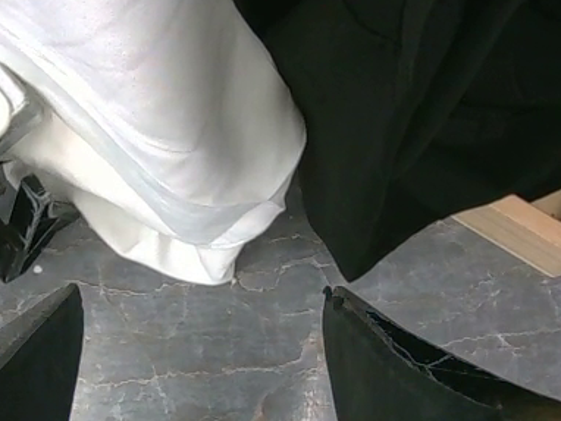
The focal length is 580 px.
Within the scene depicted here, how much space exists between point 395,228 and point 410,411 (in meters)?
0.32

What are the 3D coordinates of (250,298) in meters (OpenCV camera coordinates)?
(-0.024, 0.068, 0.437)

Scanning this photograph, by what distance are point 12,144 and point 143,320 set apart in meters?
0.17

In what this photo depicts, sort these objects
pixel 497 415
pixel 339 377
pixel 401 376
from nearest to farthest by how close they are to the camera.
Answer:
pixel 497 415
pixel 401 376
pixel 339 377

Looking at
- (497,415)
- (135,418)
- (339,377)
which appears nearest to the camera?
(497,415)

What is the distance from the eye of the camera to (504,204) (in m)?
0.41

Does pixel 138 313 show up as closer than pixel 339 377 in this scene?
No

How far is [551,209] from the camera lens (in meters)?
0.45

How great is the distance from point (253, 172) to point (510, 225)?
8.78 inches

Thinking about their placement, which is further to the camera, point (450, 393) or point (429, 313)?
point (429, 313)

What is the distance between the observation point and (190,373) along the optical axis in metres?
0.42

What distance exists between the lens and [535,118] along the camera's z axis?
44.8cm

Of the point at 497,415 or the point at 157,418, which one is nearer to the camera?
the point at 497,415

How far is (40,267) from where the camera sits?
440mm

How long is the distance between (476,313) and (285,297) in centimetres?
14.0

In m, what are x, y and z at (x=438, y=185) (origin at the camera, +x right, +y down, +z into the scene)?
(0.106, -0.017, 0.409)

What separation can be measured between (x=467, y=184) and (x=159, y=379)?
260 millimetres

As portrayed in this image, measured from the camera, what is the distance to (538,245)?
40.8 cm

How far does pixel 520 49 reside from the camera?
1.443ft

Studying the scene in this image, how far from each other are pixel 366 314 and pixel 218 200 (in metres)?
0.15

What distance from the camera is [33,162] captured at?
1.123 ft

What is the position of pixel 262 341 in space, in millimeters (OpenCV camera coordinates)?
(-14, 98, 428)

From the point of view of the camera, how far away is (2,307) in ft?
1.41
